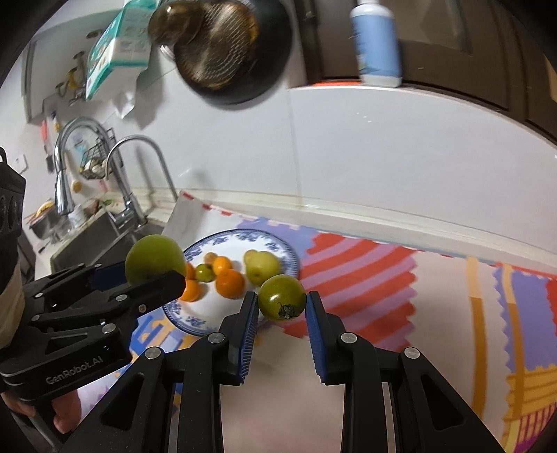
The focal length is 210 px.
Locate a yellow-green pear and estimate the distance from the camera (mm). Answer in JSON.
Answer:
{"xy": [261, 266], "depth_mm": 277}

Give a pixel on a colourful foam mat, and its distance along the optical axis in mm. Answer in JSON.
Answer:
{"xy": [383, 278], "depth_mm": 280}

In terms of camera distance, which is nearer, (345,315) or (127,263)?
(127,263)

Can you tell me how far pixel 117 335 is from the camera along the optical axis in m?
0.067

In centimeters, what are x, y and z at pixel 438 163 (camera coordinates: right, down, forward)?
(21.7, -10.5, 22.4)

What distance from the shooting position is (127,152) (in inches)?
21.06

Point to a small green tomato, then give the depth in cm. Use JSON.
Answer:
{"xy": [282, 300], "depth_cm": 11.3}

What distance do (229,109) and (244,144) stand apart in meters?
0.070

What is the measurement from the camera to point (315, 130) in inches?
11.13

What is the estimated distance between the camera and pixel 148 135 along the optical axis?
442 mm

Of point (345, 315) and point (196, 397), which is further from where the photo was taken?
point (345, 315)

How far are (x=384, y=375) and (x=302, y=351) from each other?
172 mm

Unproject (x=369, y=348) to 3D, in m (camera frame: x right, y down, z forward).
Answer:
(0.034, 0.042, 0.071)

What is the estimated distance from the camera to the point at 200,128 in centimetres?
36.4

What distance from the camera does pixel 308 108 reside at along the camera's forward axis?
26.5 centimetres

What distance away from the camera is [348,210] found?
34.1 cm

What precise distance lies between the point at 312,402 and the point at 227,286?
17.6 centimetres

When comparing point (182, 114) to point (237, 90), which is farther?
point (182, 114)

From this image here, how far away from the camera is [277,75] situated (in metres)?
0.240

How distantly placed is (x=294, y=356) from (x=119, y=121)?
0.772 metres
